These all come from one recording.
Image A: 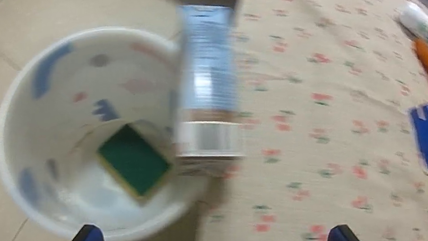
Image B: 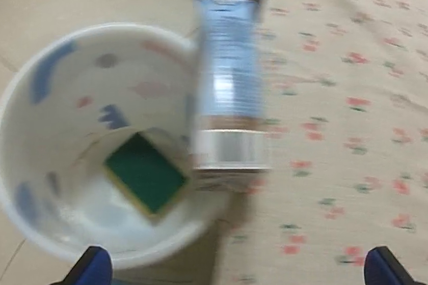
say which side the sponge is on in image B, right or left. left
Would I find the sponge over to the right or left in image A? left
